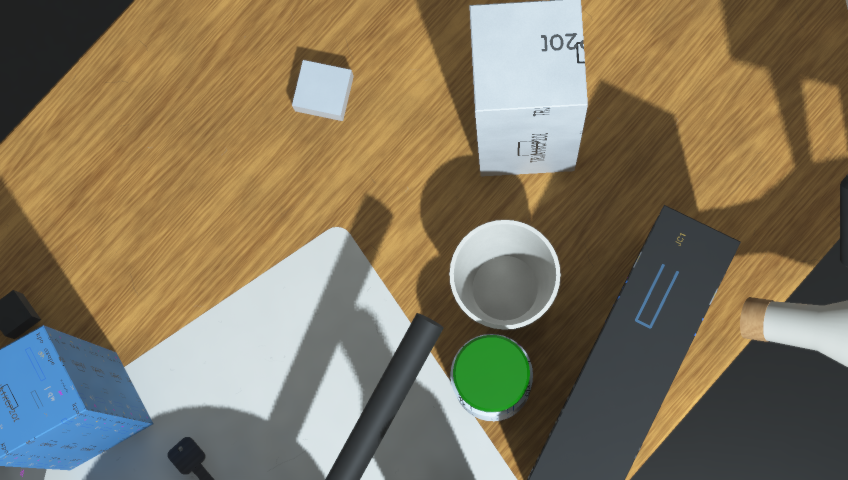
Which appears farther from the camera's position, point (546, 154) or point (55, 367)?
point (546, 154)

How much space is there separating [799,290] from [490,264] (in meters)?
0.970

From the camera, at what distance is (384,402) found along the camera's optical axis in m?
1.135

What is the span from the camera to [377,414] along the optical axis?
1.135 metres

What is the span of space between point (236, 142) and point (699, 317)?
0.413 meters

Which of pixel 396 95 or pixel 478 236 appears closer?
pixel 478 236

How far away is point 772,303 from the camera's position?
115.2 cm

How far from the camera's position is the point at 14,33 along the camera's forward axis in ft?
7.383

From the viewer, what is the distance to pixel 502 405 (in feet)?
3.814

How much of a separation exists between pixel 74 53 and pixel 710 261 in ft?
4.396

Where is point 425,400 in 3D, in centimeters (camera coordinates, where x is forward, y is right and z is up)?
(126.7, 0.1, -12.5)

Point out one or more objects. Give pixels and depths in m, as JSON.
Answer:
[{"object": "cup", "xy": [505, 274], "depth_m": 1.275}, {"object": "jar", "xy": [491, 377], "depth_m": 1.166}]

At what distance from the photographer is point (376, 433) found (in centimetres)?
113.7

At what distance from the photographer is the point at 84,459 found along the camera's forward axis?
4.126ft

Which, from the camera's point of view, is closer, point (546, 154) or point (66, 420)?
point (66, 420)

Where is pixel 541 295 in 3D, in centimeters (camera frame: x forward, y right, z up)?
(124.6, 9.0, -4.3)

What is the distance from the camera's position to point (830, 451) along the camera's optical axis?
2.104 meters

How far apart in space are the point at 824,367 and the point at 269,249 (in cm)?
106.4
